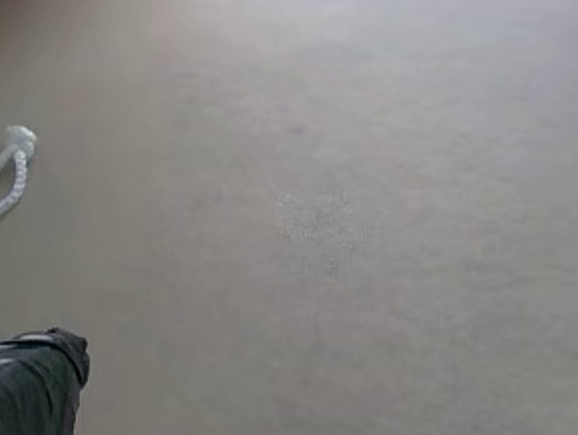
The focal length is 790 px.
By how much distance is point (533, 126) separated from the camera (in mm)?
216

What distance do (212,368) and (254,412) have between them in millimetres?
16

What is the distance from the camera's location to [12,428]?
0.244 feet

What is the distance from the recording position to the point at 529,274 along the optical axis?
189mm

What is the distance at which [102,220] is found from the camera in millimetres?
219

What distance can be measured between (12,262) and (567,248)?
0.146 meters

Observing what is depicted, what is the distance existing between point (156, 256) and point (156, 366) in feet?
0.107

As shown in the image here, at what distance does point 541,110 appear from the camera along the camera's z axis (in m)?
0.219

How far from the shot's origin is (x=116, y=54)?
0.262 metres

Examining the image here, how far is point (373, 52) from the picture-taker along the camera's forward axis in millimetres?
243

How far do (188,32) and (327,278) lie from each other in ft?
0.361

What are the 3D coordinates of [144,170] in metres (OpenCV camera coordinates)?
(-0.043, -0.013, 0.229)

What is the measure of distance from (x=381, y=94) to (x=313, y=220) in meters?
0.048

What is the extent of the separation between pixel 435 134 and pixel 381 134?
1.5 centimetres

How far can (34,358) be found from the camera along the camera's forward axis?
0.283ft

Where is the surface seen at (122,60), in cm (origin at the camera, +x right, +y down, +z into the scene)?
(-5.5, -5.1, 26.0)

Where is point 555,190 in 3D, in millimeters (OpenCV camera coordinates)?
(67, -7, 203)

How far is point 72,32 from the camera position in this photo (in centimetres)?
27.3
